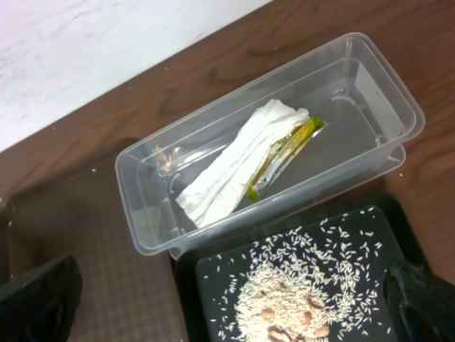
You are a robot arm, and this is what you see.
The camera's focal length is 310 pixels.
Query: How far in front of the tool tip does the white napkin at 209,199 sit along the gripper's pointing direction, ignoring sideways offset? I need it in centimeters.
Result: Something like 28.4 cm.
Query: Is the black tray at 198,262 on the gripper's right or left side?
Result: left
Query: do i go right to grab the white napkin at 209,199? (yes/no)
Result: no
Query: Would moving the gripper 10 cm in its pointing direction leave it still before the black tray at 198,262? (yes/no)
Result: yes
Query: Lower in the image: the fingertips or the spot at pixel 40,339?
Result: In the image, the spot at pixel 40,339 appears lower than the fingertips.
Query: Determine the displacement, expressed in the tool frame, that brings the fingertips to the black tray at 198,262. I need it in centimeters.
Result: The hand-frame displacement from the fingertips to the black tray at 198,262 is 4.2 cm to the left, 21.2 cm down and 25.0 cm forward.
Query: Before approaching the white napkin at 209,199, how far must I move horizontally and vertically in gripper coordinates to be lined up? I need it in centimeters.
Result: Move 2.8 cm to the left and 13.4 cm down.
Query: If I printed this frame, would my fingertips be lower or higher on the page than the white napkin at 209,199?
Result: The fingertips are lower in the frame.
